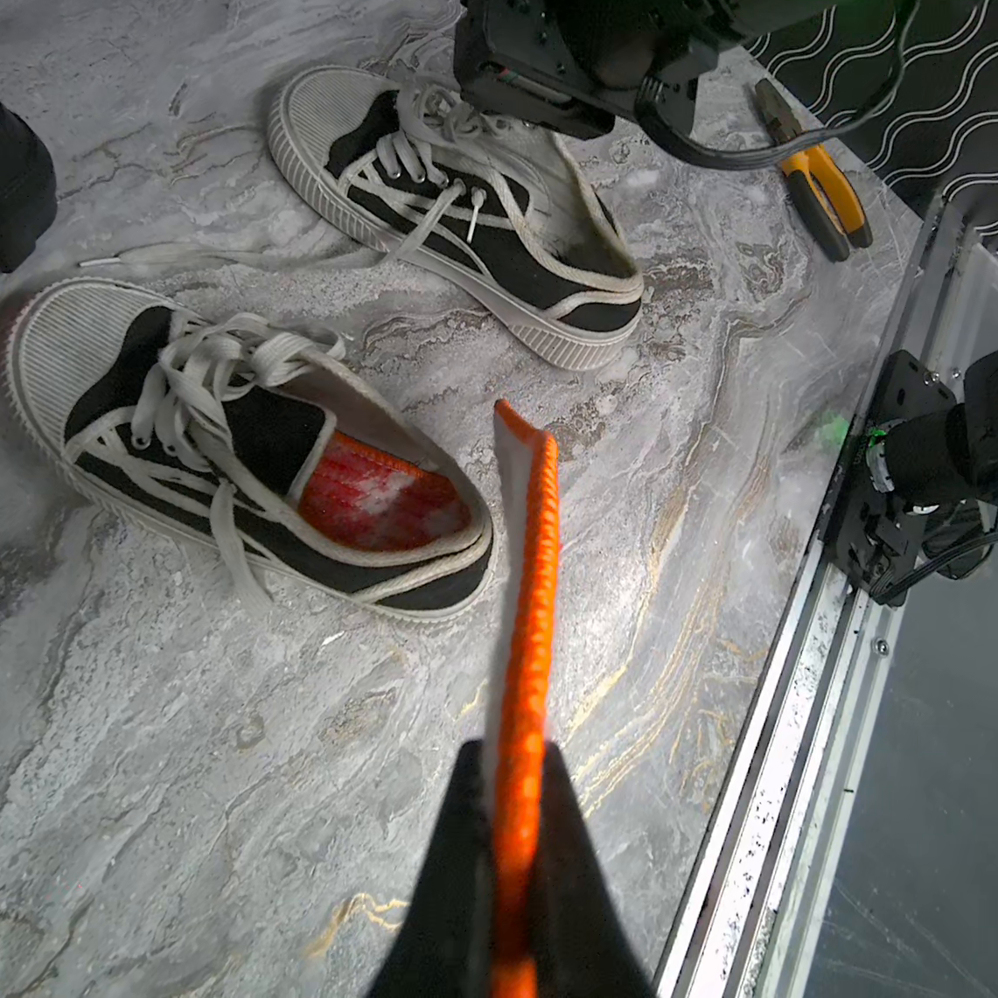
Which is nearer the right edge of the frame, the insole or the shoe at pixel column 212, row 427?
the insole
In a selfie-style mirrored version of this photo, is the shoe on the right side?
yes
